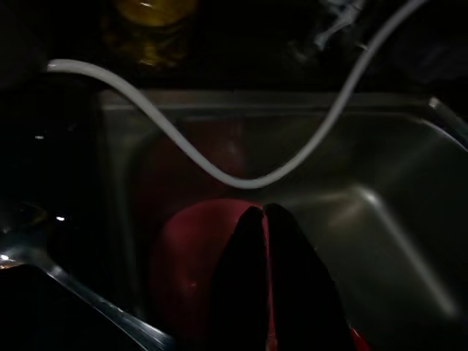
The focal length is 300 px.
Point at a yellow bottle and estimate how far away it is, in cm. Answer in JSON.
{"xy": [148, 31], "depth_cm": 27.4}
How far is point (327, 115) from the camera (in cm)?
38.6
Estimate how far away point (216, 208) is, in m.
0.43
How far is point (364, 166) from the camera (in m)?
0.52
